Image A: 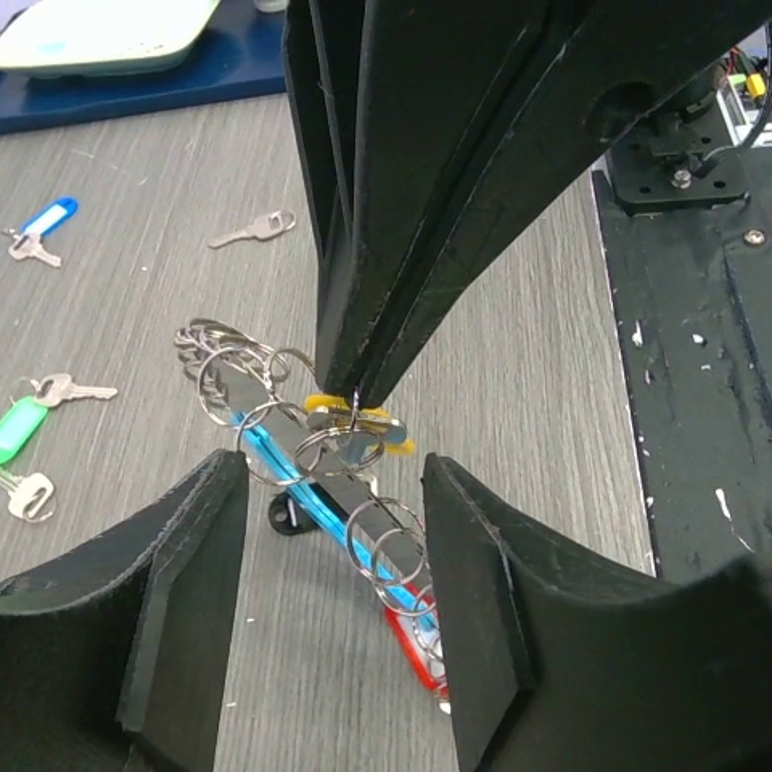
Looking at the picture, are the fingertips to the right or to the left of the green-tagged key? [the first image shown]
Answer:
right
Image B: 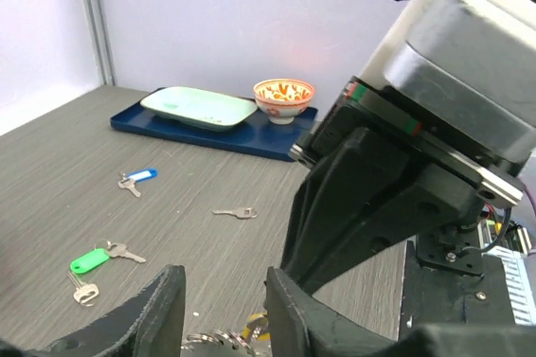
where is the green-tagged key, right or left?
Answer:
left
